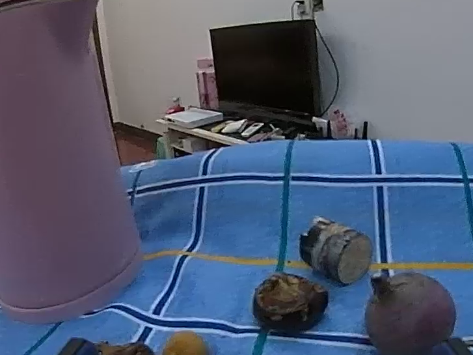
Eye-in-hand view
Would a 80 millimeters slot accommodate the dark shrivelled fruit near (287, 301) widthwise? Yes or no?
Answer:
yes
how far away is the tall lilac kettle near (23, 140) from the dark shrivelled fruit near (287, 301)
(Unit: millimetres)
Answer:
192 millimeters
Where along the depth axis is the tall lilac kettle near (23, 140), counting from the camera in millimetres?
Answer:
213 millimeters
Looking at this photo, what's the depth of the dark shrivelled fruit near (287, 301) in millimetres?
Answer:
230 millimeters
